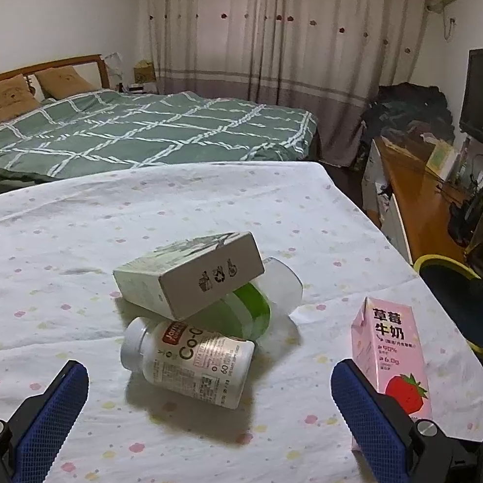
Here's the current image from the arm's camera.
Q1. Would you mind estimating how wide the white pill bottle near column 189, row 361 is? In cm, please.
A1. Around 4.5cm, I'd say.

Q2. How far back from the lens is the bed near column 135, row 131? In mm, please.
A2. Looks like 1331mm.

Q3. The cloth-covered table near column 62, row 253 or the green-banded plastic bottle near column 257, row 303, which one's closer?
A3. Going with the green-banded plastic bottle.

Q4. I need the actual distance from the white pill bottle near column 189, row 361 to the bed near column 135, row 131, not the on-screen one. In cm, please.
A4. Around 144.3cm.

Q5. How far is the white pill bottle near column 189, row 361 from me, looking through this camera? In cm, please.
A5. Maybe 17.9cm.

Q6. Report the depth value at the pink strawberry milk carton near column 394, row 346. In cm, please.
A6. Depth: 19.1cm.

